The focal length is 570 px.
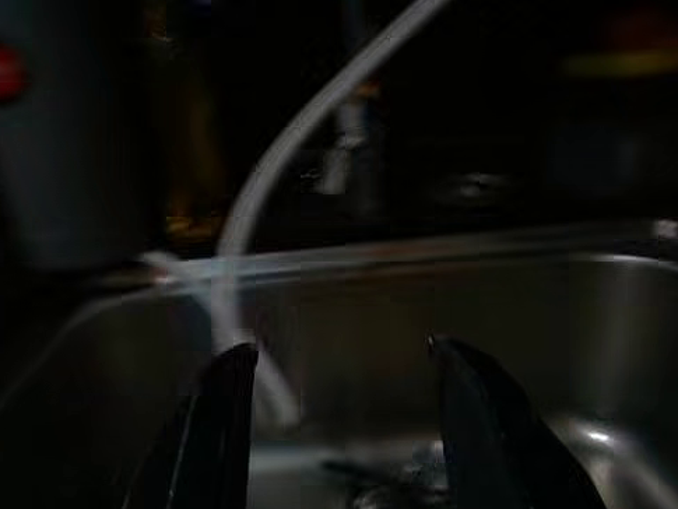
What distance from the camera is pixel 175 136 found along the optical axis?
46.9 centimetres

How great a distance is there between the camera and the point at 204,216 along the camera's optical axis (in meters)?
0.498

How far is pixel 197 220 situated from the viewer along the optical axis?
1.636 ft

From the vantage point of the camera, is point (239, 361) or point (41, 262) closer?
point (239, 361)

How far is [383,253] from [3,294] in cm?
30.4

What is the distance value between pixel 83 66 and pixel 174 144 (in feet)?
0.312

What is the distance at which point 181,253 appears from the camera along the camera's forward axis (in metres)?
0.483

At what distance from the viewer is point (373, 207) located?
505 millimetres

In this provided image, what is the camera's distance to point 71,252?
1.433ft

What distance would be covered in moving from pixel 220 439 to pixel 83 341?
39.3cm

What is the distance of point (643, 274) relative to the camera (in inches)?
17.75

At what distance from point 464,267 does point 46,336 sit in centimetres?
32.9

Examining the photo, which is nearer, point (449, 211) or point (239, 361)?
point (239, 361)

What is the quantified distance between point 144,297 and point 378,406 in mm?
227

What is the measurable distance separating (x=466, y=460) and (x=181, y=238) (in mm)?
442

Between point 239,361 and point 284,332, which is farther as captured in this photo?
point 284,332

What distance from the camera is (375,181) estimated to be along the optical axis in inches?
19.29

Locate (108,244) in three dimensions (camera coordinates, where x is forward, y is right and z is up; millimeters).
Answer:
(446, -189, 9)

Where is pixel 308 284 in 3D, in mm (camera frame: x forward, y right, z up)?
(468, -27, -25)

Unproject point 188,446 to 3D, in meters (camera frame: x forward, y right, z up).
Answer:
(0.073, -0.020, -0.026)

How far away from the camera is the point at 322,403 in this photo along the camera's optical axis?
1.645ft
